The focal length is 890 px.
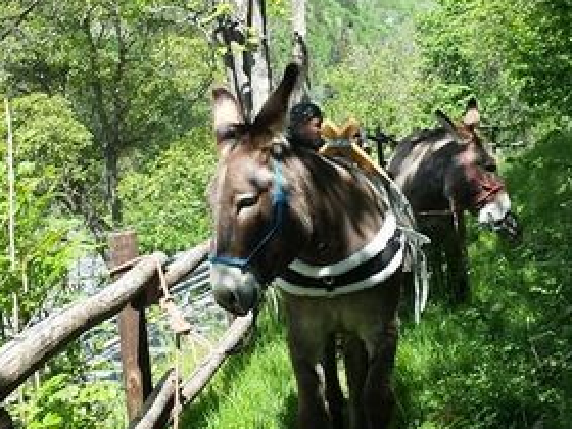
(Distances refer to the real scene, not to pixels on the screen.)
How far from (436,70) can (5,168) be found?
35.6 m

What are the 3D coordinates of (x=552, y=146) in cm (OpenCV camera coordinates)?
(195, -50, 646)

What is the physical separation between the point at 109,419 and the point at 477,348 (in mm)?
2292

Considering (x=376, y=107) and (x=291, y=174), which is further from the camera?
(x=376, y=107)

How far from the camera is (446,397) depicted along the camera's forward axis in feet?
16.3

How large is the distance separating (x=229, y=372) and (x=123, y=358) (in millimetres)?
1480

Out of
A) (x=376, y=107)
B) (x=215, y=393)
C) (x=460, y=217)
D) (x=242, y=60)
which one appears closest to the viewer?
(x=215, y=393)

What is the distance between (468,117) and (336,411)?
3165mm

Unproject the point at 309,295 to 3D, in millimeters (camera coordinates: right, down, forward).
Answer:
(116, 393, 4373)

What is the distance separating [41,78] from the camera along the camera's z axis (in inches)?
1188

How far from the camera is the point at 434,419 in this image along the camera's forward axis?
460cm

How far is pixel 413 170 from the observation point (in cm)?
768

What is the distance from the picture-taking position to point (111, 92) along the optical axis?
100 feet

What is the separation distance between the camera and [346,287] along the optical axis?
4.32 m

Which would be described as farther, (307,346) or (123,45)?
(123,45)

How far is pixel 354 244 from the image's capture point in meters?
4.40

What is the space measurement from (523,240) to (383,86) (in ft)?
162

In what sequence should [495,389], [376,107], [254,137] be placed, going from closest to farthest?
[254,137] < [495,389] < [376,107]

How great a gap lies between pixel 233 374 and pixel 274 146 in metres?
2.53

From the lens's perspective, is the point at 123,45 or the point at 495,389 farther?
the point at 123,45

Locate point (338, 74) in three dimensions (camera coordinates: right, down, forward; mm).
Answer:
(3432, -9204, 58273)

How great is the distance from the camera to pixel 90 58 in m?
29.2

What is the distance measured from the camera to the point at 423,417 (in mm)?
5055
